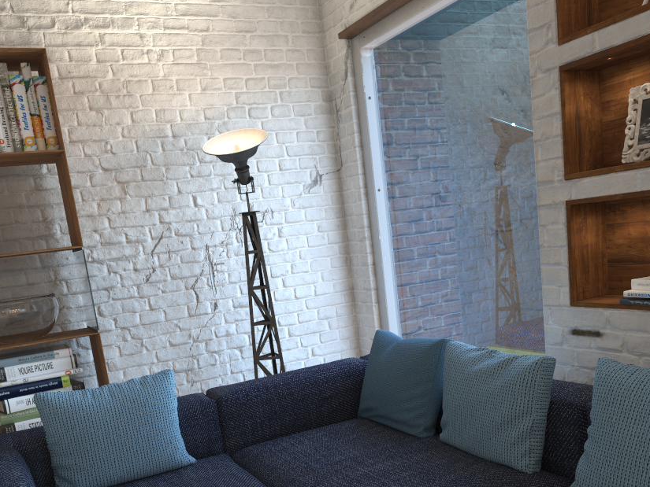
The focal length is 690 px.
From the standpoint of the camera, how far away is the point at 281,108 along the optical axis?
4.13 metres

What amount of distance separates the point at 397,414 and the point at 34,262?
200 centimetres

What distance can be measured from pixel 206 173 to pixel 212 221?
26 centimetres

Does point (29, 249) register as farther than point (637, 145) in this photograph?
Yes

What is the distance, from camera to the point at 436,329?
3698mm

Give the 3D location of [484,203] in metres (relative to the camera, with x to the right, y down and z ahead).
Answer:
(0.74, -0.18, 3.26)

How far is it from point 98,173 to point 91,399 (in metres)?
1.50

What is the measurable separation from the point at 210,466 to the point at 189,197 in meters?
1.73

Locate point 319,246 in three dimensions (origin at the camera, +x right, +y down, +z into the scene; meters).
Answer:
(-0.03, 0.02, 4.20)

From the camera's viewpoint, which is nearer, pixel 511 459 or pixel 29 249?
pixel 511 459

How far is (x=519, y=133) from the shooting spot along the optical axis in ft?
9.95

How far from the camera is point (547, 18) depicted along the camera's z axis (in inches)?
98.2

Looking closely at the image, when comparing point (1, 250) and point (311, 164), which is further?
point (311, 164)

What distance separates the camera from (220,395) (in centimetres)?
287

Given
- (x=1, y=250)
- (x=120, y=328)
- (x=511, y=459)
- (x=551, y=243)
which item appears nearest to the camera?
(x=511, y=459)

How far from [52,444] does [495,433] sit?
160cm

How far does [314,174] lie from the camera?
4.21 metres

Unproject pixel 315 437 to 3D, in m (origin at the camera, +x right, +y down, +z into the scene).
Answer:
(-0.04, 0.81, 2.78)

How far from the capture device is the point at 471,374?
2395mm

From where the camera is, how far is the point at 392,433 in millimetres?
2715

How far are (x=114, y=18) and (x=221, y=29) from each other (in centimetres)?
56

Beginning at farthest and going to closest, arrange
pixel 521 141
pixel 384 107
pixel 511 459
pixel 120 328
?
pixel 384 107 > pixel 120 328 > pixel 521 141 > pixel 511 459

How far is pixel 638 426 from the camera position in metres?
1.72
